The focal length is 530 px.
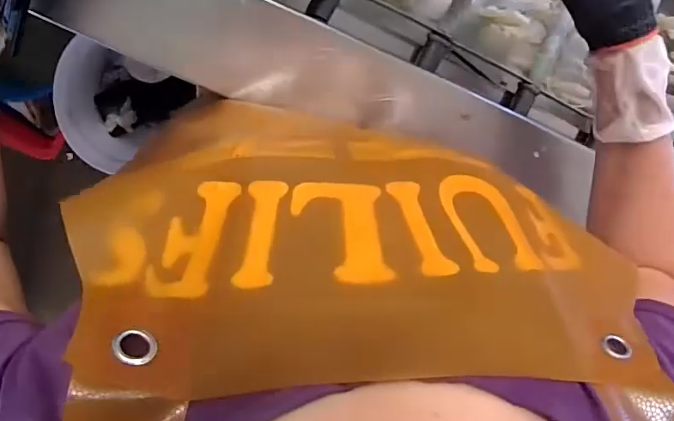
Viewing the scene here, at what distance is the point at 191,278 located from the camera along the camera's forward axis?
204mm

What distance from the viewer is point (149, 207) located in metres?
0.234

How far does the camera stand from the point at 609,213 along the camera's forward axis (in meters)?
0.351

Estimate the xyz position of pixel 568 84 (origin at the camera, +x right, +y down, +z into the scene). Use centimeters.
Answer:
(23.7, -12.6, 49.4)

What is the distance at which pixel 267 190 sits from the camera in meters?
0.234

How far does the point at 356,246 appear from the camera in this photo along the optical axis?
21.5cm

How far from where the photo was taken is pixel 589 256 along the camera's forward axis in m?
0.245

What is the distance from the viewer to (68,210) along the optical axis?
23.9 centimetres

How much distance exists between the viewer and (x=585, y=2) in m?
0.272

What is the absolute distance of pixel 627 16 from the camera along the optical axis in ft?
0.847
